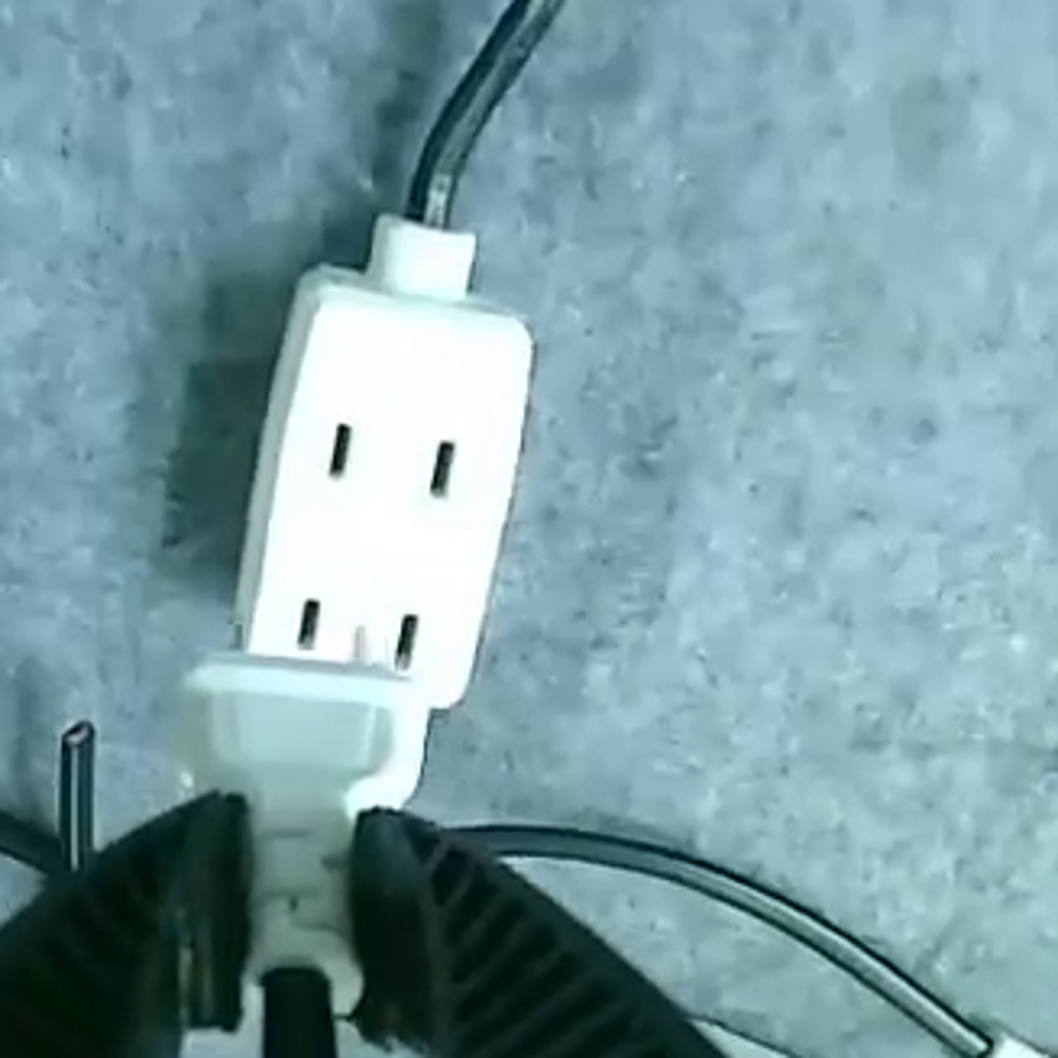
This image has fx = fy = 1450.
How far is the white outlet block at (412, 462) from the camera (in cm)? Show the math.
Actual span ≈ 3.1 cm
Endpoints: (265, 431), (512, 484)
Span in pixels = √((512 − 265)² + (484 − 431)²) = 253 px
Depth = focal length × actual span ÷ span in pixels = 1450 × 3.1 ÷ 253 = 17.8 cm
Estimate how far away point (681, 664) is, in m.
0.206
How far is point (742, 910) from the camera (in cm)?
22.4
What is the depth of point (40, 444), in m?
0.189
